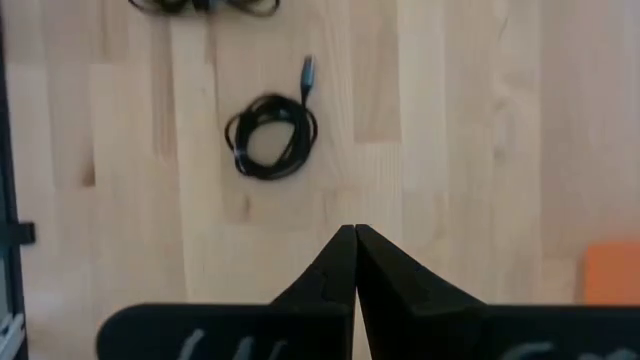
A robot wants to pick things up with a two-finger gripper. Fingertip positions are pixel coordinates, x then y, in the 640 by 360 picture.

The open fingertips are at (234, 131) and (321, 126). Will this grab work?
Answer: Yes

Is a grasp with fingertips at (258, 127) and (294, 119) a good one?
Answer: No

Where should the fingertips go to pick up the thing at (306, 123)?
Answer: [[234, 127], [322, 130]]

